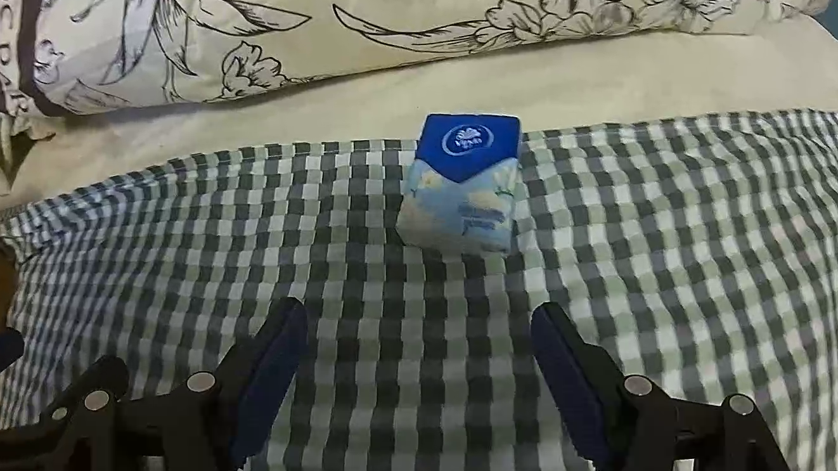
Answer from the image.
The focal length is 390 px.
Prompt: Based on this photo, what's the distance between the tissue pack located at <464, 170> and the checked cloth located at <729, 253>? No need to be exact.
Response: Straight line: 6 inches.

Prompt: How wide does the tissue pack located at <464, 170> measure? No need to be exact.
Response: Around 2 inches across.

Prompt: Give me the depth of the tissue pack located at <464, 170>. No need to be exact.
Response: It's 7 inches away.

Prompt: Depth reading at the checked cloth located at <729, 253>? No need to be exact.
Response: Its depth is about 6 inches.

